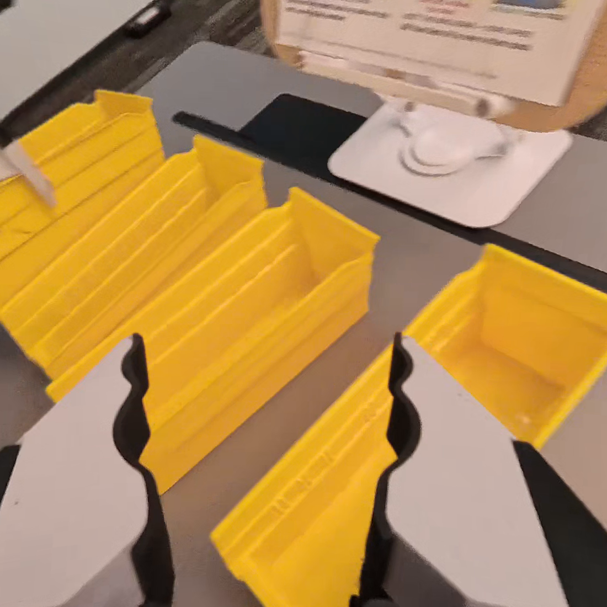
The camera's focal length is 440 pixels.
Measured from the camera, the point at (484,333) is 39.5 centimeters away.
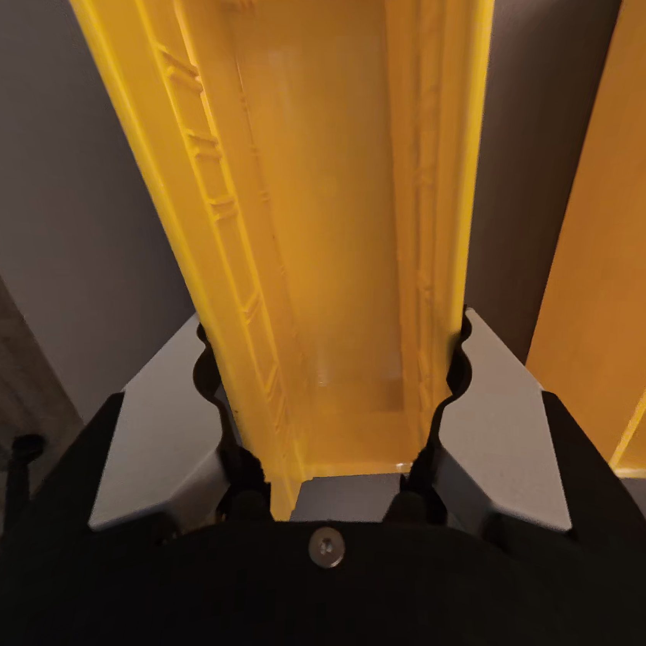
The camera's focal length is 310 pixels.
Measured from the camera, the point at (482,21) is 8.0 centimeters away.
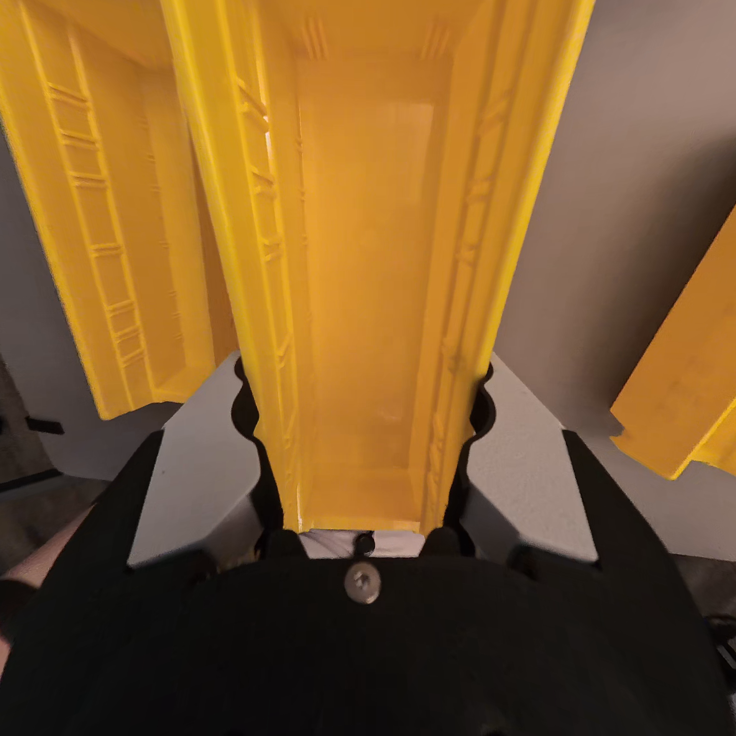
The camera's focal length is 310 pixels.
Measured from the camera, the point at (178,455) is 7.8 centimeters away.
